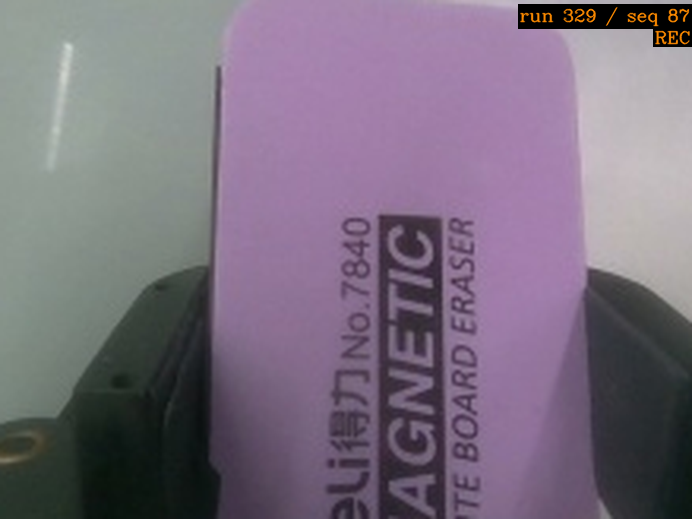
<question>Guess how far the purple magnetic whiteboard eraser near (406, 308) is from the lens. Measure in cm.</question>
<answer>~8.0 cm</answer>
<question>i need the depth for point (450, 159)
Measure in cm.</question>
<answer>~8.5 cm</answer>
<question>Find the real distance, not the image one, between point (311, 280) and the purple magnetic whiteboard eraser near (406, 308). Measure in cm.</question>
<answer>~1.1 cm</answer>
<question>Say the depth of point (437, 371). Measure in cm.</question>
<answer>~7.9 cm</answer>
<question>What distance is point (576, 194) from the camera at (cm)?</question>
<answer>~8.7 cm</answer>
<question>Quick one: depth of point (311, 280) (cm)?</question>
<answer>~7.9 cm</answer>
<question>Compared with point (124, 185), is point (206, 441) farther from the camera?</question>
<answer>no</answer>
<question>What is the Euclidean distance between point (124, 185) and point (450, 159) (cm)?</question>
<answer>~9.2 cm</answer>
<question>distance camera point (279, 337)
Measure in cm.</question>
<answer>~7.7 cm</answer>
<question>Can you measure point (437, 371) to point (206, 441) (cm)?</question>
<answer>~2.7 cm</answer>
